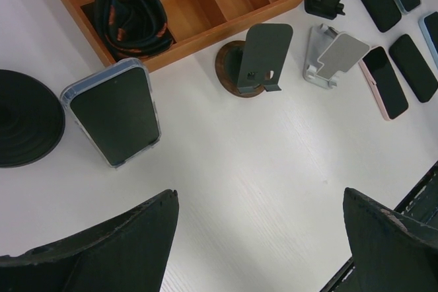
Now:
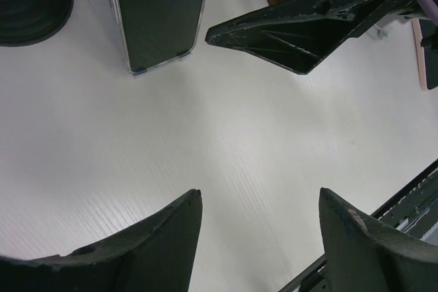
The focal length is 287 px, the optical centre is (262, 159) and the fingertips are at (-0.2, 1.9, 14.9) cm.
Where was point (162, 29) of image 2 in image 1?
[128, 132]
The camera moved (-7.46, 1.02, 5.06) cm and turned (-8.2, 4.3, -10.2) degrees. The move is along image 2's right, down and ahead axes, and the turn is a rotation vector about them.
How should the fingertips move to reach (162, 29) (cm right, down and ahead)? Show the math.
Match in image 1: (128, 132)
Lens distortion: small
With the camera's turn undone = (128, 132) rotated by (8.2, -4.3, 10.2) degrees = (107, 61)
Disparity in x = 107 - 162 = -55 px
Pixels from centre = 107 - 262 = -155 px
Depth = (focal length * move right - pixels from centre * move ahead) / disparity = (287 * (-7.46) - (-155) * 5.06) / (-55) = (-2141.02 - (-784.3)) / (-55) = -1356.72 / (-55) = 24.7 cm
Right of the camera = (x - centre x) * depth / focal length = (162 - 262) * 24.7 / 287 = -8.6 cm
Down from the camera = (y - centre y) * depth / focal length = (29 - 159) * 24.7 / 287 = -11.2 cm
Offset = (right, down, depth) - fingertips = (-8.6, -11.2, 24.7) - (-0.2, 1.9, 14.9) = (-8.4, -13.1, 9.8) cm
Would closing now pinch that exact spot? no
